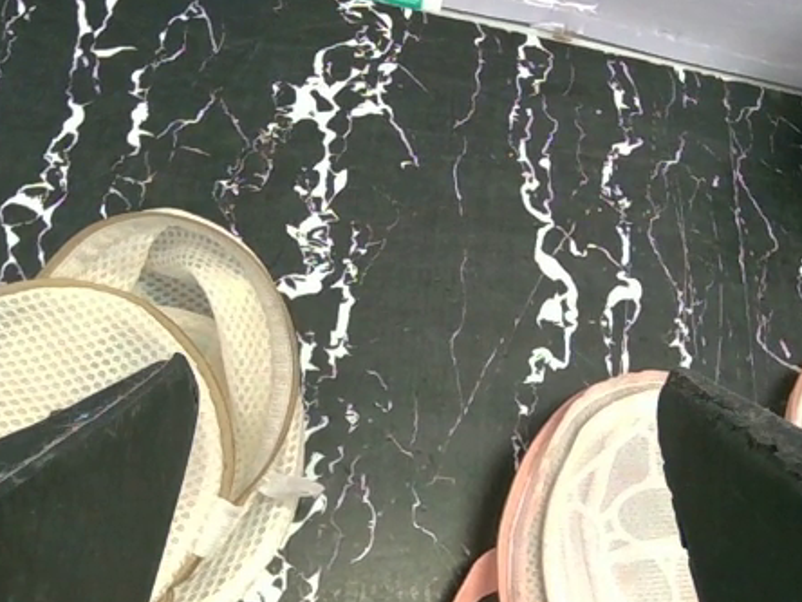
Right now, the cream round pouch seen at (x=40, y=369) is 0.25 meters from the gripper tips.
